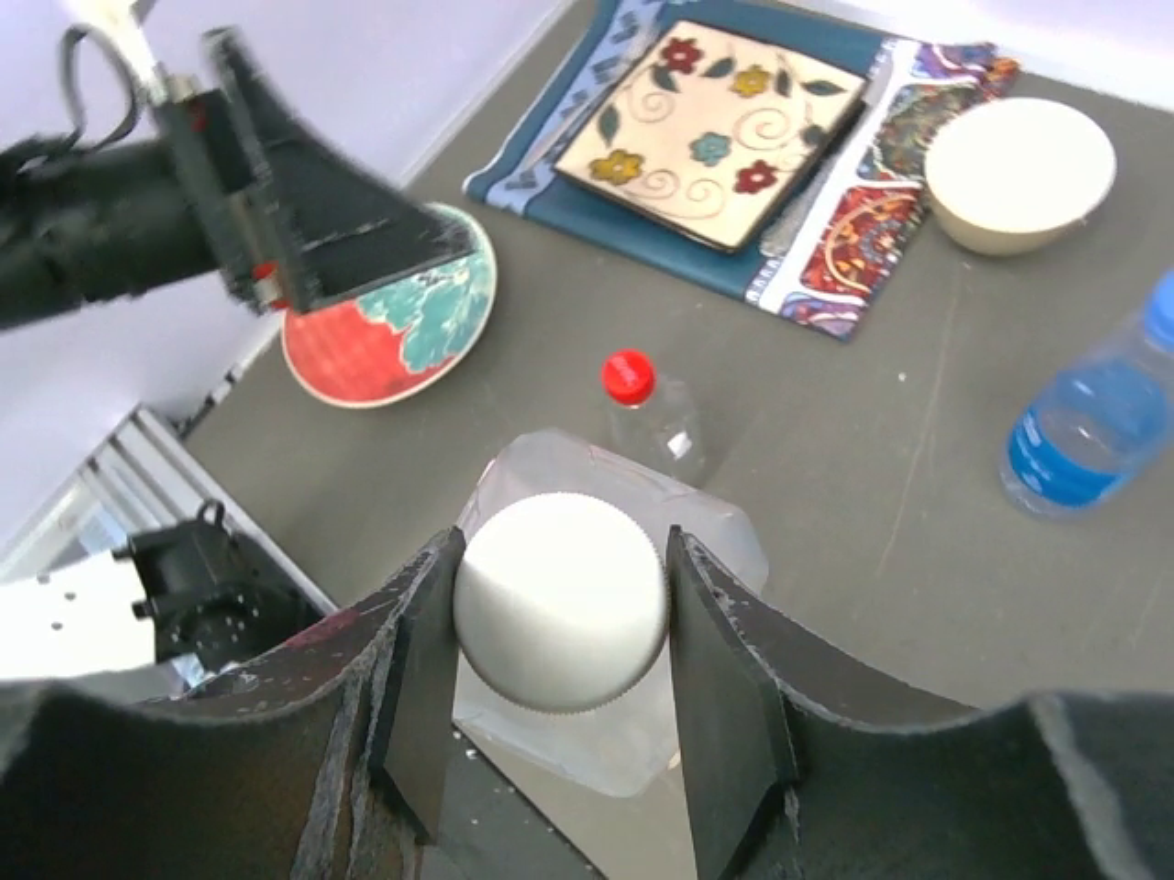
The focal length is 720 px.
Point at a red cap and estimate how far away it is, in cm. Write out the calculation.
Location: (630, 374)
Opposite edges: (629, 351), (629, 406)
Size in the image = 406 - 351 = 55 px
Actual size ≈ 3.2 cm
Distance = focal length × actual size / size in the image = 720 × 3.2 / 55 = 41.9 cm
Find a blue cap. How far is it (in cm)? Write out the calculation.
Location: (1160, 312)
Opposite edges: (1159, 281), (1159, 345)
Size in the image = 345 - 281 = 64 px
Actual size ≈ 2.6 cm
Distance = focal length × actual size / size in the image = 720 × 2.6 / 64 = 29.2 cm
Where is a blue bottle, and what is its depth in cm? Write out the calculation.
Location: (1094, 426)
Opposite edges: (1073, 364), (1158, 455)
Size in the image = √((1158 - 1073)² + (455 - 364)²) = 125 px
Actual size ≈ 6.2 cm
Distance = focal length × actual size / size in the image = 720 × 6.2 / 125 = 35.7 cm
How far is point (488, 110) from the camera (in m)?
0.76
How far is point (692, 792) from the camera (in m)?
0.11
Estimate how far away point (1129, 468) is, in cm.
36.8
